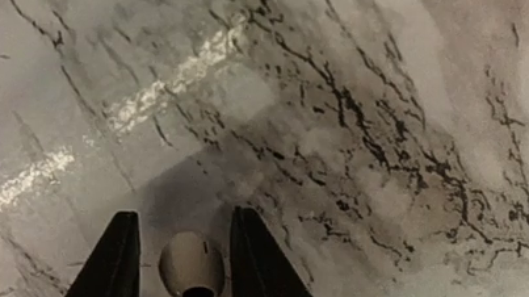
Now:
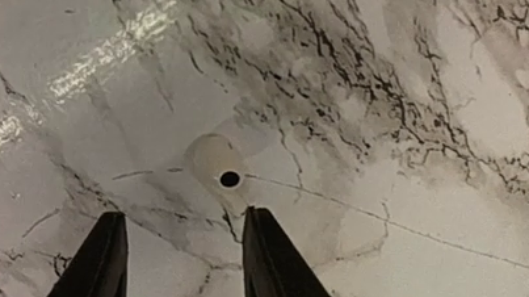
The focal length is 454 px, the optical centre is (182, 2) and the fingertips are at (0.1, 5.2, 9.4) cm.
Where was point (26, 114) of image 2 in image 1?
out of view
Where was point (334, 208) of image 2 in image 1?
out of view
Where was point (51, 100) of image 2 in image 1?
out of view
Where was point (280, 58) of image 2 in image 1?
[282, 129]
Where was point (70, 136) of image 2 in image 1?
[15, 207]
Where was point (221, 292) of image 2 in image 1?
out of view
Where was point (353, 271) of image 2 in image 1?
out of view
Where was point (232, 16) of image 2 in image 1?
[212, 69]
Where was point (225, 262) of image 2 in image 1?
out of view
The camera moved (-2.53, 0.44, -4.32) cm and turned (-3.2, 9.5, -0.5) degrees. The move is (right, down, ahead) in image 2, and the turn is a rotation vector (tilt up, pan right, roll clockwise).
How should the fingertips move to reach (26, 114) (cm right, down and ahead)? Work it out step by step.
In image 1: out of view, so can't triangulate
Depth ≈ 14.6 cm
Right of the camera ≈ -5.3 cm
Down from the camera ≈ 3.9 cm
From the fingertips = (right, down, depth) - fingertips = (-5.3, 3.9, 14.6) - (0.1, 5.2, 9.4) = (-5.4, -1.3, 5.2) cm
Would closing now pinch that exact spot? no
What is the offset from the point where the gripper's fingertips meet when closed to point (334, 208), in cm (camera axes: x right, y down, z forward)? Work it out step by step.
In image 1: out of view, so can't triangulate
Depth ≈ 14.3 cm
Right of the camera ≈ 5.4 cm
Down from the camera ≈ 7.3 cm
From the fingertips = (right, down, depth) - fingertips = (5.4, 7.3, 14.3) - (0.1, 5.2, 9.4) = (5.3, 2.1, 4.9) cm
Would closing now pinch that exact spot? no
